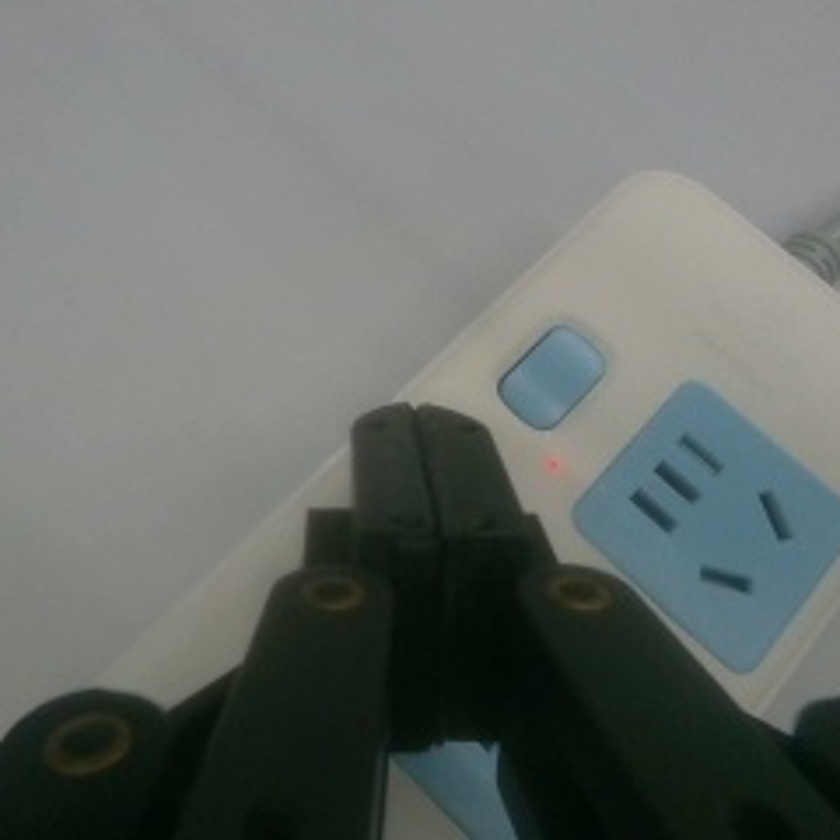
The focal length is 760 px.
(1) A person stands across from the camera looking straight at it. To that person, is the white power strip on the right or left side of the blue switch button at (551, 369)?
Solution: left
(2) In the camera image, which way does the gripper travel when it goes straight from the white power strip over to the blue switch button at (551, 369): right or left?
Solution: left
